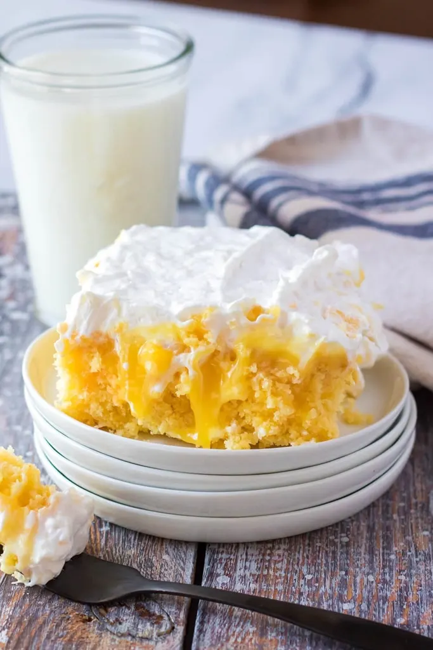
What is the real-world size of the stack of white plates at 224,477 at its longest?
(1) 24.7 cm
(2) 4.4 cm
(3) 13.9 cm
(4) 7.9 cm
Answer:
3
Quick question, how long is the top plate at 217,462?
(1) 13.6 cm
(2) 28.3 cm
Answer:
1
